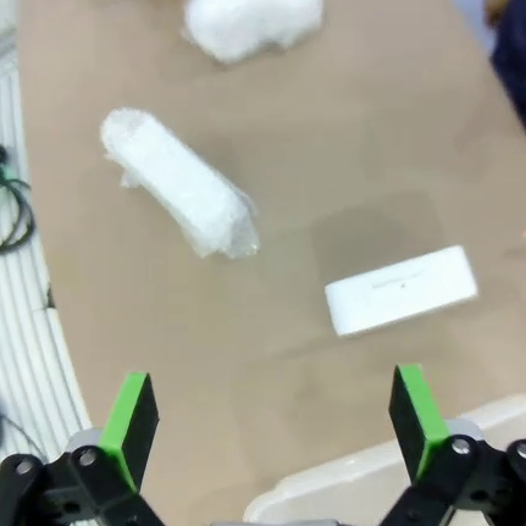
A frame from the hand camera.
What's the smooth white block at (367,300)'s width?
Measured across, the smooth white block at (367,300) comes to 4.7 cm.

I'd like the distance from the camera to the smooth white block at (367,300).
The z-distance from the camera to the smooth white block at (367,300) is 38.2 cm.

